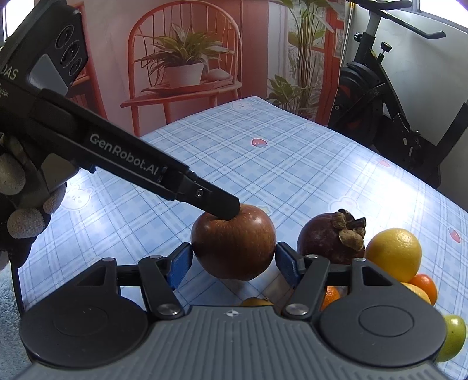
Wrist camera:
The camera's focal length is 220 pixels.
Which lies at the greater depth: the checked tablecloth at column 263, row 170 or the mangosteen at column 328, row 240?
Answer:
the checked tablecloth
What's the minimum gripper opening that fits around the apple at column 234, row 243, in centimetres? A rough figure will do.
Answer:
5 cm
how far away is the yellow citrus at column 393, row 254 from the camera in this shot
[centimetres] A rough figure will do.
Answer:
13 cm
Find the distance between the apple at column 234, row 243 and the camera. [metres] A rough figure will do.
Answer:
0.11 m
